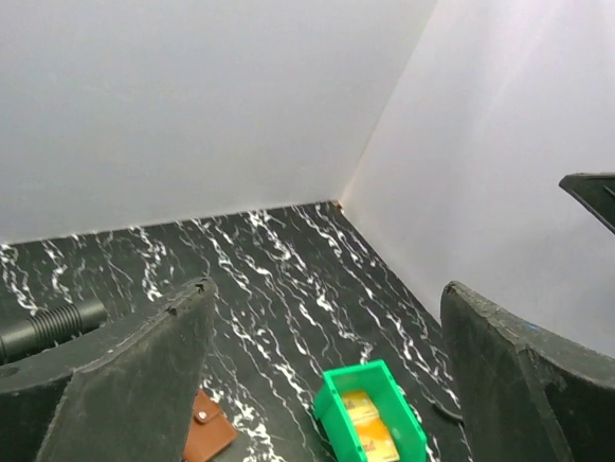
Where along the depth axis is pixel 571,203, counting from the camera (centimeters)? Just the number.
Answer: 78.3
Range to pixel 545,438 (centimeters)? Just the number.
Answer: 7.5
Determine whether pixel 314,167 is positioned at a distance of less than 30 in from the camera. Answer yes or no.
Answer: No
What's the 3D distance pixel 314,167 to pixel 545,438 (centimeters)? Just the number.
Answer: 104.0
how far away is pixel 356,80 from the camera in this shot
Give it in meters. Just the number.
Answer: 0.974
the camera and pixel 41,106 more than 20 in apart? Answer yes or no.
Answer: Yes
